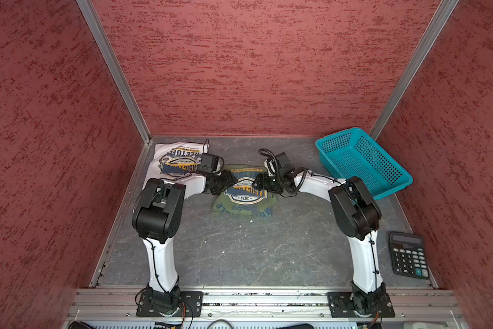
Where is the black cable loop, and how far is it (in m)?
(215, 320), 0.720 m
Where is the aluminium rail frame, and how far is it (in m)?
(86, 305), 0.765 m
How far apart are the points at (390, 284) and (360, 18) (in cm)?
93.3
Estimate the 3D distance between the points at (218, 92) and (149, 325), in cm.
89.2
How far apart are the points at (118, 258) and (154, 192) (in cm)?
47.1
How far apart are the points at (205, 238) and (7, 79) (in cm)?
71.6
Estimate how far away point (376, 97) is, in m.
1.10
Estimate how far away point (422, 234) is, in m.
0.92
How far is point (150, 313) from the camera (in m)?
0.73
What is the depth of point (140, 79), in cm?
101.5
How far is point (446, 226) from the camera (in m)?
0.80
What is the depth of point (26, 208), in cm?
59.3
